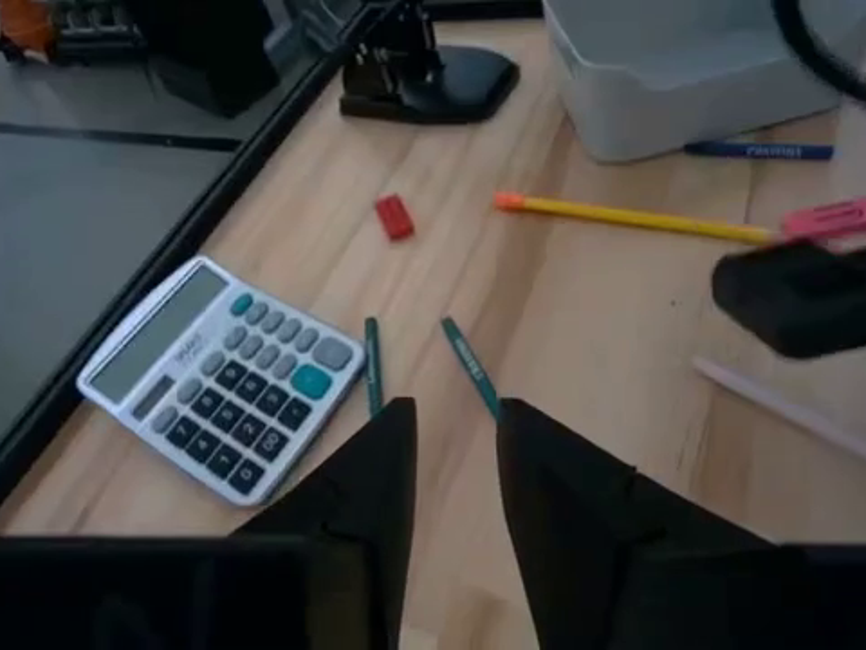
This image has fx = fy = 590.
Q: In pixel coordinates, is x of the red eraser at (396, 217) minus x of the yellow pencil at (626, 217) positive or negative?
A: negative
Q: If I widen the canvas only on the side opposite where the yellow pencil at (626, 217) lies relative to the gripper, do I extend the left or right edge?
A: left
